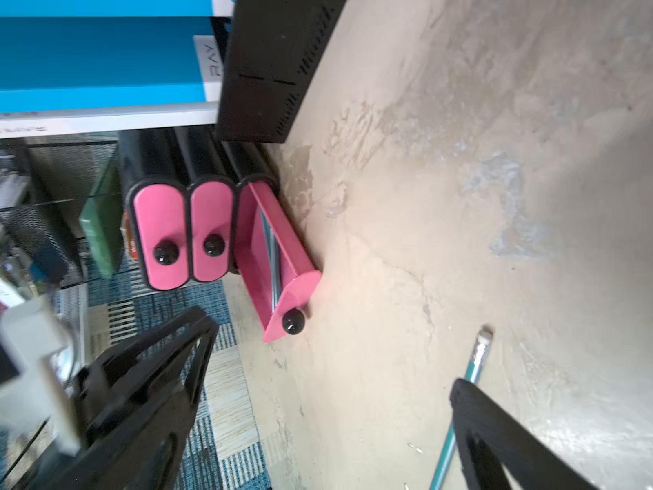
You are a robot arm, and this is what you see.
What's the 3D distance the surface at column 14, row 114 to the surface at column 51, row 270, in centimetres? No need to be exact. roughly 50 centimetres
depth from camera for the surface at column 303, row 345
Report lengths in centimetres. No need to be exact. That's 41 centimetres.
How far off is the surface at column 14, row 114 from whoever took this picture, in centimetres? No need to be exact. I'd say 24 centimetres.
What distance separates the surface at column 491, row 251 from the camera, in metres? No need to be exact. The depth is 0.16 metres.
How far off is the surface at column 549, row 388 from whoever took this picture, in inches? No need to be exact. Around 6 inches.
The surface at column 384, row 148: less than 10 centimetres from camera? Nope.
